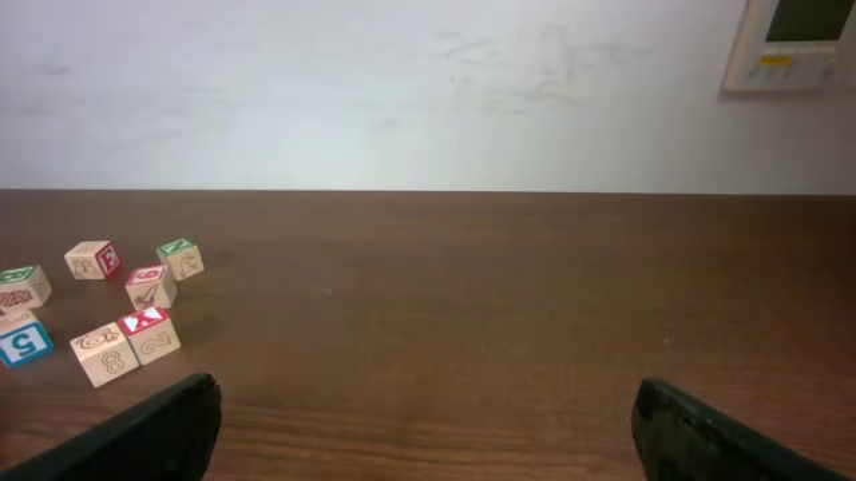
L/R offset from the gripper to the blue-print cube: 318 mm left
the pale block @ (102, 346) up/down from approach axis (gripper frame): 132 mm down
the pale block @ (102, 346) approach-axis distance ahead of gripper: 180 mm
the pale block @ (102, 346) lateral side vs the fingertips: left
